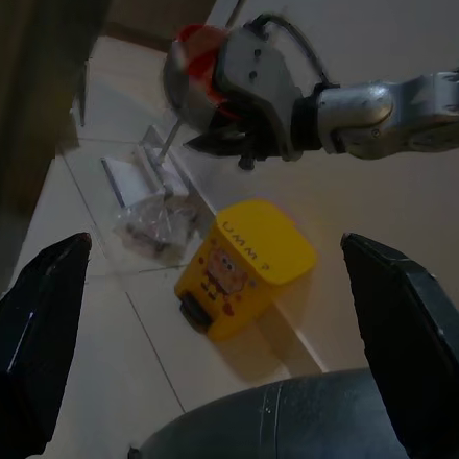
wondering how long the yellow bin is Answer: Maybe 0.309 meters.
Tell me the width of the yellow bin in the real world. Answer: About 0.187 meters, judging by the image.
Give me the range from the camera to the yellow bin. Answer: The yellow bin sits about 0.879 meters away.
